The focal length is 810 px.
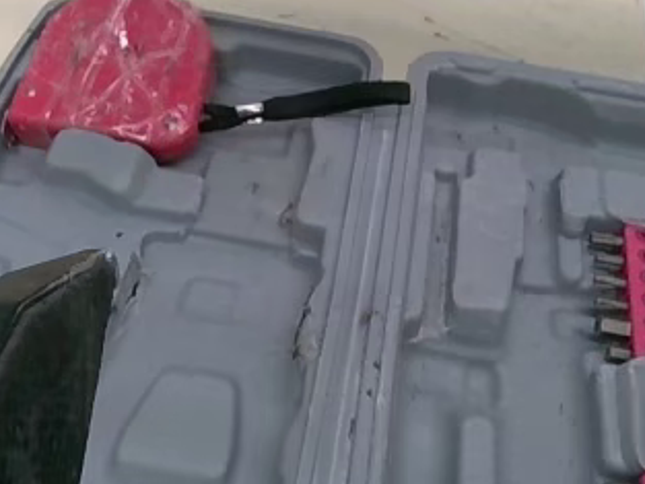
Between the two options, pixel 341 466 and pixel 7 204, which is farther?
pixel 7 204

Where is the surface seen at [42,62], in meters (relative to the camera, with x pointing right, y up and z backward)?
(-0.090, 0.058, -0.260)

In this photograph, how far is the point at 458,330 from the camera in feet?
0.725

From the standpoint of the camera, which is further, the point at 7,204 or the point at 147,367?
the point at 7,204

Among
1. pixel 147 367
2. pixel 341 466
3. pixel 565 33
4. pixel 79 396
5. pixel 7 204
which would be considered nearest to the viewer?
pixel 79 396

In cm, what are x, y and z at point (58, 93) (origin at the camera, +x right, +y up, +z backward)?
(-8.2, 4.6, -25.2)

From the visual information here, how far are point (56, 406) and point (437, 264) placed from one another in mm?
163

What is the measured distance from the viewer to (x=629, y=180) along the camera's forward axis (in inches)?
9.83

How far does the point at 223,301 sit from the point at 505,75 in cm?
12.3

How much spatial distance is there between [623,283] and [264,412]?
106 mm

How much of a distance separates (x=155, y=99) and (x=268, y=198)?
4.7cm

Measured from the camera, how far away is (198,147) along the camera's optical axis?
0.264 m

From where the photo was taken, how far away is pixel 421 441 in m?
0.202

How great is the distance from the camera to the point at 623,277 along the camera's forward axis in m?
0.233

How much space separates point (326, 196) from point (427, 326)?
0.163 feet

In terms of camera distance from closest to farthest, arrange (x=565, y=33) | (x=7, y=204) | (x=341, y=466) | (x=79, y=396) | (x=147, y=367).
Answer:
(x=79, y=396), (x=341, y=466), (x=147, y=367), (x=7, y=204), (x=565, y=33)

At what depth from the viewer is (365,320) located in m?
0.210

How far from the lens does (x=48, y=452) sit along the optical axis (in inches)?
3.05

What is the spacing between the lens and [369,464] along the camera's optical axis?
0.611 feet

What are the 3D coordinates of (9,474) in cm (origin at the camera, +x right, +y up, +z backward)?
(-2.6, -1.9, -6.8)

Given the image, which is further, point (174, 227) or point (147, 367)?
point (174, 227)

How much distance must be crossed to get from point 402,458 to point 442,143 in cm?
10.9

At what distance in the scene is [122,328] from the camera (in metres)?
0.219
